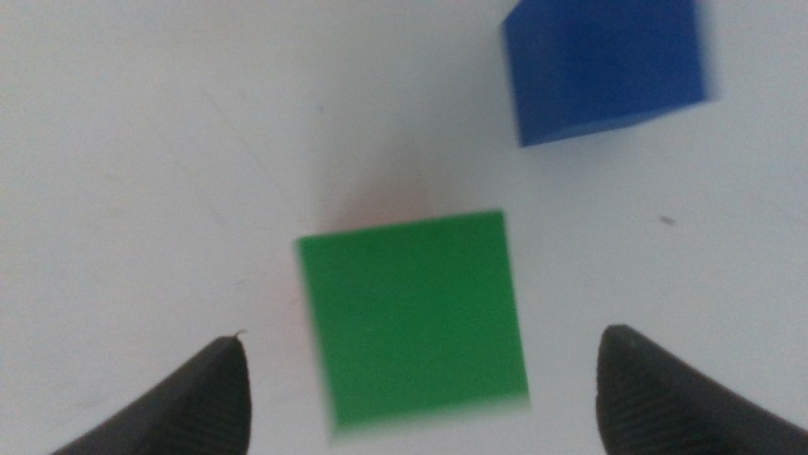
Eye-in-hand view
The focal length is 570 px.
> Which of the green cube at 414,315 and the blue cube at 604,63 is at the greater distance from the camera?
The blue cube.
